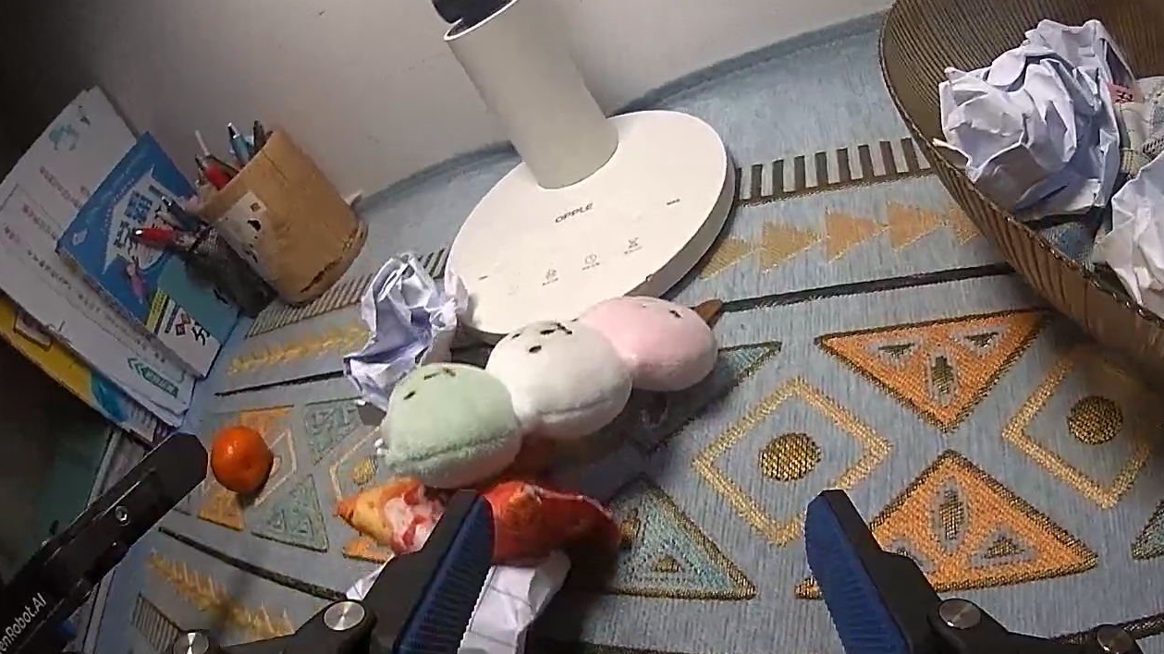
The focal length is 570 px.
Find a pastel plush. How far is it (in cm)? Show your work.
Location: (667, 345)
Edge pixels: (622, 297), (694, 383)
Size in the image = √((694 - 622)² + (383 - 297)²) = 112 px
True size ≈ 3.7 cm
Distance from the camera = focal length · true size / size in the image = 570 · 3.7 / 112 = 18.8 cm
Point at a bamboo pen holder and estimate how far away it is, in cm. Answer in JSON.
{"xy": [281, 212], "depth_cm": 34.4}
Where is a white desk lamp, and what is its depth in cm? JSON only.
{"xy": [605, 208], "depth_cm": 26.3}
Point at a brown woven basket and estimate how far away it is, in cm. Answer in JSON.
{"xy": [974, 4], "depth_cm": 19.0}
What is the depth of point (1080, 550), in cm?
11.6
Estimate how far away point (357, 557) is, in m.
0.222
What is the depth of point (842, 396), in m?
0.178
